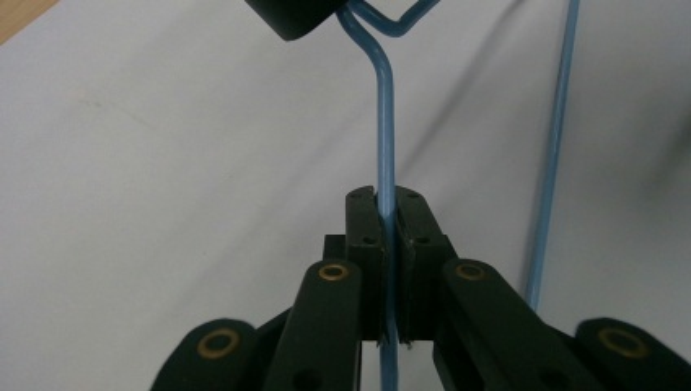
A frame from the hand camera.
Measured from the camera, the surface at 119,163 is 184 mm away.
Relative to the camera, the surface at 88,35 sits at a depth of 223 mm.
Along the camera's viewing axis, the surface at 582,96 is 163 mm out.
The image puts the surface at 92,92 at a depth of 205 mm.
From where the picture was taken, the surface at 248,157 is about 175 mm away.
